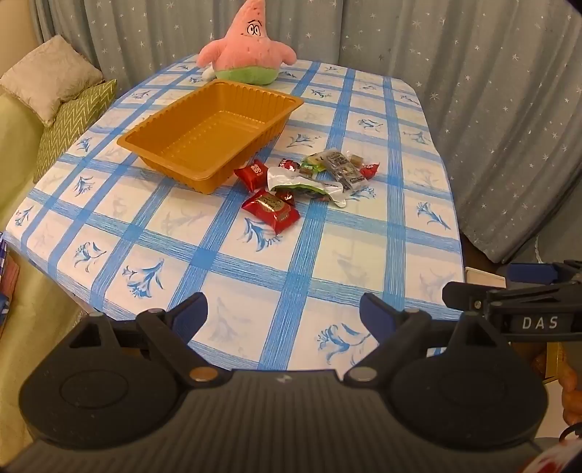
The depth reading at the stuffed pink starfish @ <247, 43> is 50.9 centimetres.
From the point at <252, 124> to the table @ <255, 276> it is 33.3 centimetres.
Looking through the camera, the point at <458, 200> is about 107.4 centimetres away.
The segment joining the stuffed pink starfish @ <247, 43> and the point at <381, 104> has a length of 35.8 centimetres.
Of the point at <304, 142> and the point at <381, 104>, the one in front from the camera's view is the point at <304, 142>.
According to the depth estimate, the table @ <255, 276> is 31.4 centimetres from the camera.
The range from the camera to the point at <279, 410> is 4.8 centimetres.
